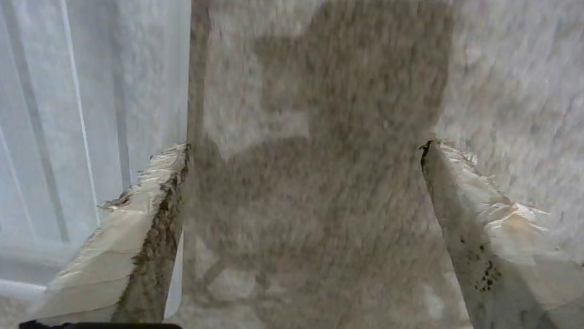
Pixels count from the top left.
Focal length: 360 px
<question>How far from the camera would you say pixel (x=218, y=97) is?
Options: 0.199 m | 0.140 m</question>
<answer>0.140 m</answer>
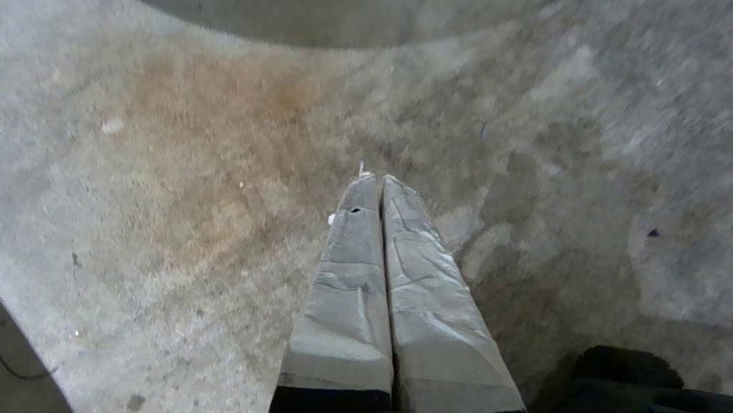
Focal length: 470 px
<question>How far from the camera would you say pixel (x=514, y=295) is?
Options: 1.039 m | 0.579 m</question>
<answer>0.579 m</answer>
